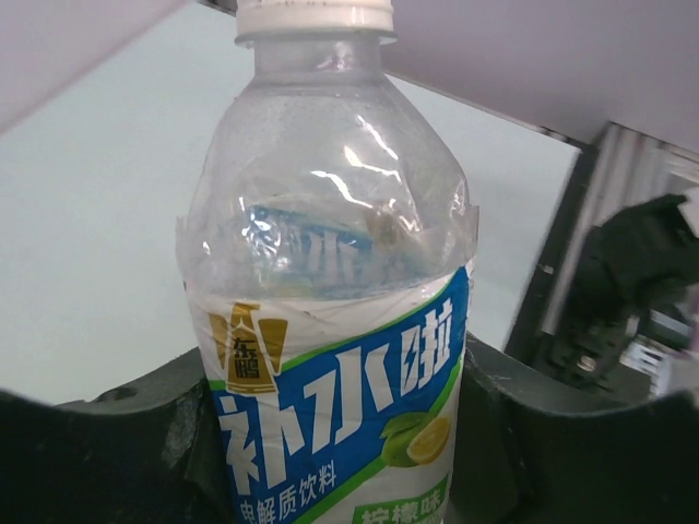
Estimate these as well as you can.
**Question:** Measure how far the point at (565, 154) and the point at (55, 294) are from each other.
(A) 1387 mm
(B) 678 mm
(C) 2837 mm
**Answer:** (B) 678 mm

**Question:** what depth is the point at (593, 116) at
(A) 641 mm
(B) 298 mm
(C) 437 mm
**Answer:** (A) 641 mm

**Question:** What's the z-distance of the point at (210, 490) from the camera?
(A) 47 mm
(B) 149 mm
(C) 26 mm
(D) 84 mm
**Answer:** (D) 84 mm

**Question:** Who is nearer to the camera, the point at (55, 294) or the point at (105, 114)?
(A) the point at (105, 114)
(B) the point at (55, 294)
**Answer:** (B) the point at (55, 294)

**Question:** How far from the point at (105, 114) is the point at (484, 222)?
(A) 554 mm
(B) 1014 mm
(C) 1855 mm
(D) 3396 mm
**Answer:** (A) 554 mm

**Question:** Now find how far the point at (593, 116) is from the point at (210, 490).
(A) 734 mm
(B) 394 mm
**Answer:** (A) 734 mm

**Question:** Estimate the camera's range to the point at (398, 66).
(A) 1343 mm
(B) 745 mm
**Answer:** (B) 745 mm

